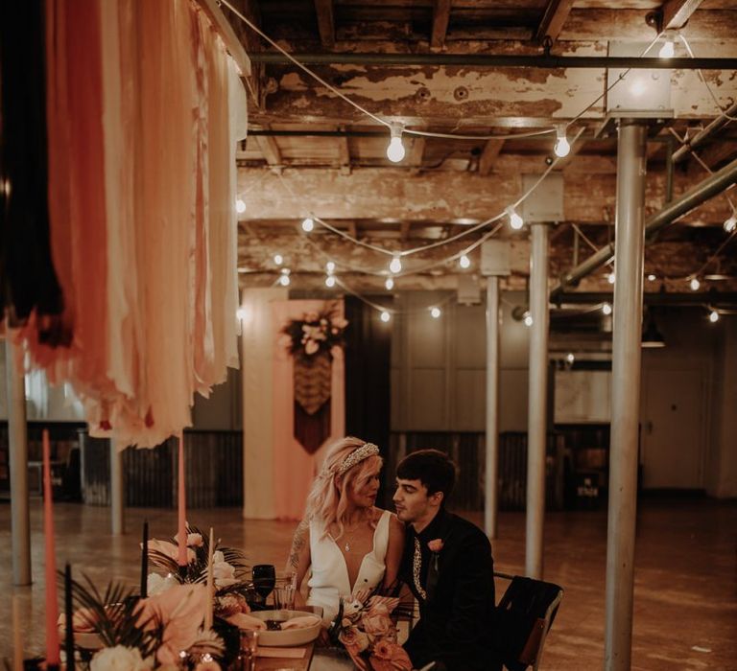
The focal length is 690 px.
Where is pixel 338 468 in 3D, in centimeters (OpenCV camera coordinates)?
(-13, 58, 301)

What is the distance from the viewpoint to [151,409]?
1498 millimetres

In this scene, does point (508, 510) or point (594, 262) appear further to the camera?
point (508, 510)

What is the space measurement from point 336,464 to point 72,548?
5.41 m

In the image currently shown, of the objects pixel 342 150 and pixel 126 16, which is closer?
pixel 126 16

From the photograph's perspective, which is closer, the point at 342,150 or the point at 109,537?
the point at 342,150

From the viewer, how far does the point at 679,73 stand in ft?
13.0

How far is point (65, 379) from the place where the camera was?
125 cm

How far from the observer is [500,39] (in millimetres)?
3840

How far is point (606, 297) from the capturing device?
31.0 ft

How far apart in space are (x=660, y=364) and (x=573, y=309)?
7.47 feet

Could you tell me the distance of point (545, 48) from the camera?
3.27 metres

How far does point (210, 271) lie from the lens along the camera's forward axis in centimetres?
190

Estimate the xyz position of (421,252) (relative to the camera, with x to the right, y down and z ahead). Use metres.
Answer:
(0.72, -1.13, 9.31)

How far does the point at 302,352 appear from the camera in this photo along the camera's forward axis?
8.86 meters

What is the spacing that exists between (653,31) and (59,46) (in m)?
3.45

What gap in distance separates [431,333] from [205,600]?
9191 mm

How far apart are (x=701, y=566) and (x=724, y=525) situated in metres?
2.64

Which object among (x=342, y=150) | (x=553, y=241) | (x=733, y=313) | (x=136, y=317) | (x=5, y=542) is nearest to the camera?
(x=136, y=317)

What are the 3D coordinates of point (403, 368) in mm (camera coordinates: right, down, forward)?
(543, 513, 10633)

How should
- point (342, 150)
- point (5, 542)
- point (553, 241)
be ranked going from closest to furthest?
1. point (342, 150)
2. point (5, 542)
3. point (553, 241)

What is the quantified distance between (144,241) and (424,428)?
9.29 m

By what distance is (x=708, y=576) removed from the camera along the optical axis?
6.60 meters
